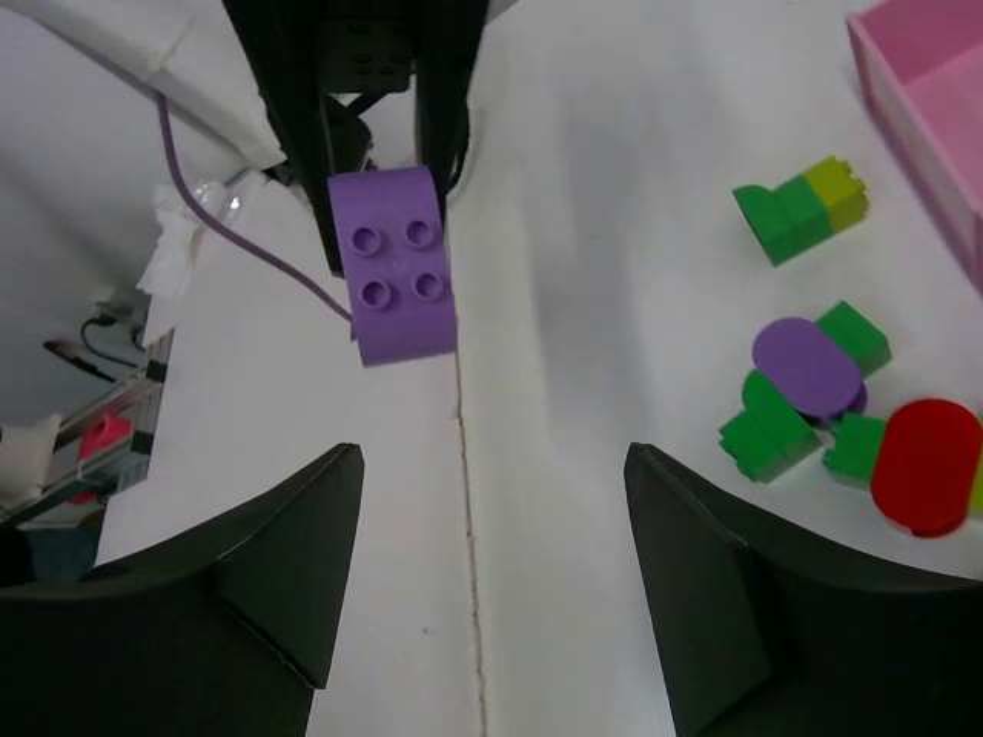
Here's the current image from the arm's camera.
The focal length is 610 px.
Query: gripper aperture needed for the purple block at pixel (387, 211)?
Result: About 3.1 centimetres.
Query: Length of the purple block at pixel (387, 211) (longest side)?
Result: About 5.9 centimetres.
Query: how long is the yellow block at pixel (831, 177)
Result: About 4.1 centimetres.
